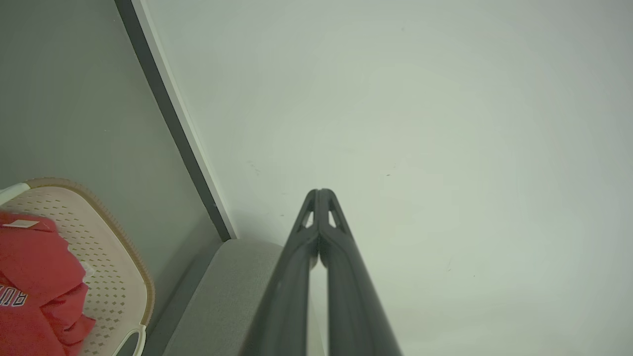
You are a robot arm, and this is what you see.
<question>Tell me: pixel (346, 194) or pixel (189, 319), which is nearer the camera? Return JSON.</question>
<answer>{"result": "pixel (189, 319)"}</answer>
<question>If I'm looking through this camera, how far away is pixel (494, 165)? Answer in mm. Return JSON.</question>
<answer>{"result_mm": 625}</answer>
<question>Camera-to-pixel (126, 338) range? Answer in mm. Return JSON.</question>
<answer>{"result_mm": 383}</answer>
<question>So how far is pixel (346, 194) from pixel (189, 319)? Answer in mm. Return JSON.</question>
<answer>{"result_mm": 514}</answer>
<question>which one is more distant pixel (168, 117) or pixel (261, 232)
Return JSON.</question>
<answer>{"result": "pixel (261, 232)"}</answer>
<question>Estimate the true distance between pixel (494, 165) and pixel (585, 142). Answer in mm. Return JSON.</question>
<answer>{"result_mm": 208}</answer>
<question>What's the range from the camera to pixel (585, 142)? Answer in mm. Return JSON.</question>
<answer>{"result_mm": 550}</answer>
